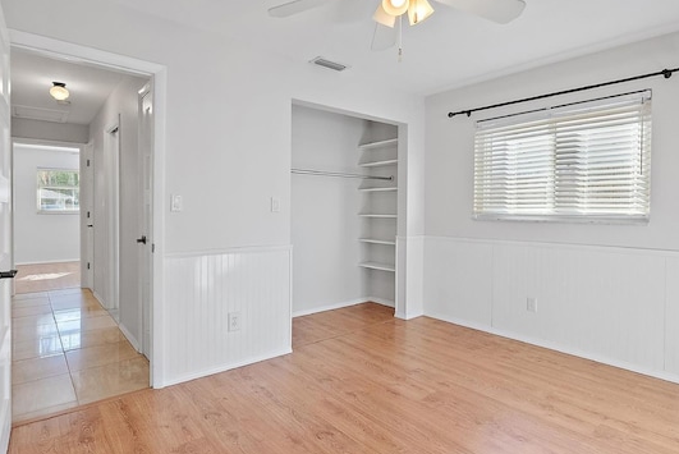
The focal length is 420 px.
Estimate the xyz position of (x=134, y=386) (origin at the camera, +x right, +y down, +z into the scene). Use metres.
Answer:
(-1.36, 1.06, 2.72)

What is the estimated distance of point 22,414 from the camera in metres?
2.32

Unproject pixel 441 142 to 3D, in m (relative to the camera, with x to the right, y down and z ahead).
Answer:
(1.08, -0.90, 4.45)

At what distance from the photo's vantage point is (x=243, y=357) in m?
3.15

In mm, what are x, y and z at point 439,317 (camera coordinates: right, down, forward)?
(1058, 967, 4491)

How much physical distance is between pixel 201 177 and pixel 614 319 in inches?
129

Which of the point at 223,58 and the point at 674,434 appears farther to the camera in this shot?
the point at 223,58

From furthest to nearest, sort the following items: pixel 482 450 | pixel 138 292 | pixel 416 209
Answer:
pixel 416 209 > pixel 138 292 > pixel 482 450

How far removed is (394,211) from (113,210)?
3.22 m

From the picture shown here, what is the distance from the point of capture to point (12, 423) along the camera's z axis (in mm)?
2222

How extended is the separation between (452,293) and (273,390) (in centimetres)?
236

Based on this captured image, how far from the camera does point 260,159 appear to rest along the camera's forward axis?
319 cm

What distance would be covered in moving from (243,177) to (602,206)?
9.11 ft

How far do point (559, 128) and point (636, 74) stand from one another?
1.99 feet

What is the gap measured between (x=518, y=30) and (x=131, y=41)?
8.47ft

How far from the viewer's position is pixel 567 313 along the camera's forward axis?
11.6 feet

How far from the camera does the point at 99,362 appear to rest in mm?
3125

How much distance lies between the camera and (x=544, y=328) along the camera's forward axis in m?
3.69

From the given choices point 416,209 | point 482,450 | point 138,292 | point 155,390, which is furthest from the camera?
point 416,209

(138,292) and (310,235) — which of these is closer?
(138,292)

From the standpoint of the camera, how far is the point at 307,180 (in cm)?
465

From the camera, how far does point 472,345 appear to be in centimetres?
367

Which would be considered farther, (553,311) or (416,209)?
(416,209)
